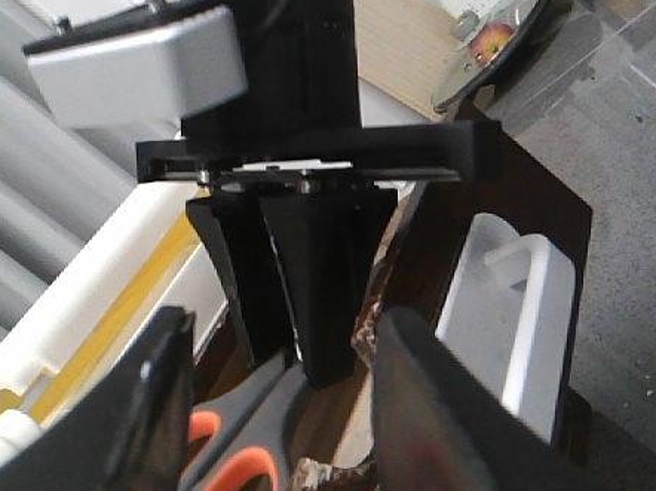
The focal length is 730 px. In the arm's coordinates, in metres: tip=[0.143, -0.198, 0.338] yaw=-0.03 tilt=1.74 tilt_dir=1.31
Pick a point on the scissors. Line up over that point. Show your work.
Scissors: pixel (247, 424)
Spot straight below the gripper: below the image
Error right in the image ≈ -0.060 m
Error up in the image ≈ 0.126 m
Image right, in the arm's axes = (cos(yaw), sin(yaw)) = (cos(-0.03), sin(-0.03)) = (1.000, -0.030)
Image up, in the arm's axes = (-sin(yaw), cos(yaw)) = (0.030, 1.000)
Move = error right × image right + error up × image up = -0.060 × (1.000, -0.030) + 0.126 × (0.030, 1.000) = (-0.056, 0.128) m
New position = tip + move = (0.143, -0.198) + (-0.056, 0.128) = (0.087, -0.070) m
Length of the move = √((-0.056)² + 0.128²) = 0.140 m
Already lined up (within 0.02 m)? 0.140 ≥ 0.02, so no
